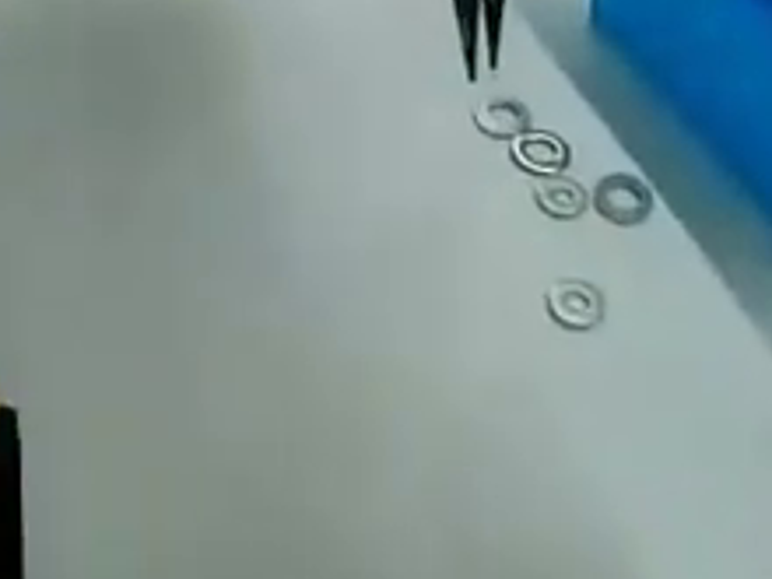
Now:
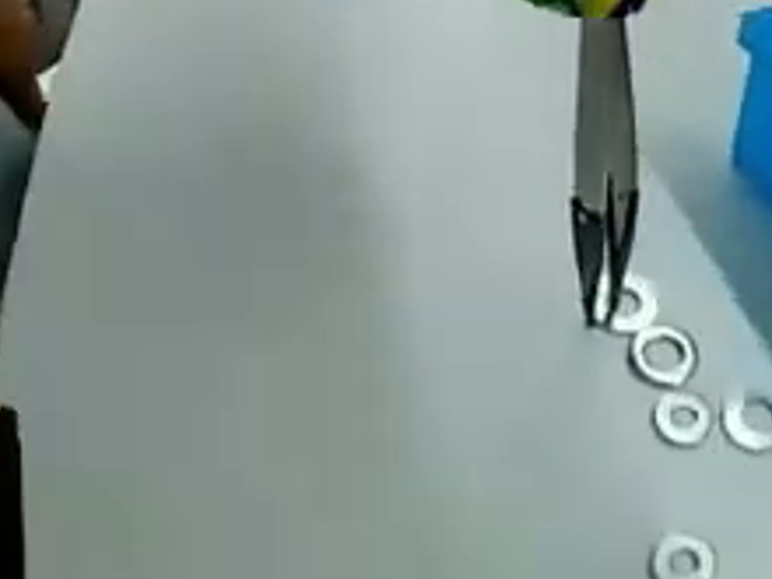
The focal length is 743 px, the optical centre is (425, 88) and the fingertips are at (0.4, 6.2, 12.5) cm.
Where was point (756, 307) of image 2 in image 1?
[618, 127]
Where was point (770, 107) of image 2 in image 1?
out of view
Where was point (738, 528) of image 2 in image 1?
[617, 279]
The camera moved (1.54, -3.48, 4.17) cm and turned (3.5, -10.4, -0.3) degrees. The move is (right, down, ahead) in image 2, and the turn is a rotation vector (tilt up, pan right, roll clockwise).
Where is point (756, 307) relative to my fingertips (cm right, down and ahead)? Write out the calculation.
Match in image 1: (618, 127)
Lens distortion: too large to triangulate
Depth by eye ~ 19.0 cm
Right of the camera ~ 9.4 cm
Down from the camera ~ 6.2 cm
Offset = (right, down, depth) - fingertips = (9.4, 6.2, 19.0) - (0.4, 6.2, 12.5) = (9.0, 0.0, 6.5) cm
Between the fingers? no
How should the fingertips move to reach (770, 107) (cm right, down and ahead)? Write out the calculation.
Match in image 1: out of view, so can't triangulate
Depth by eye ~ 20.9 cm
Right of the camera ~ 10.5 cm
Down from the camera ~ 0.6 cm
Offset = (right, down, depth) - fingertips = (10.5, 0.6, 20.9) - (0.4, 6.2, 12.5) = (10.1, -5.6, 8.4) cm
Between the fingers? no
